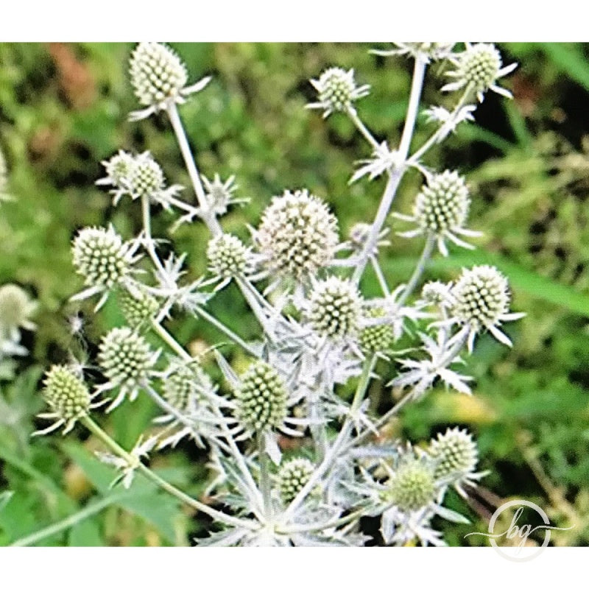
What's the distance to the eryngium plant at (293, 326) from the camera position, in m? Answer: 0.43 m
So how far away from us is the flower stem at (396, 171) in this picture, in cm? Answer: 44 cm
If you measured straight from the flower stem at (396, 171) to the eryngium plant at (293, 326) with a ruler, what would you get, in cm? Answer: 5 cm
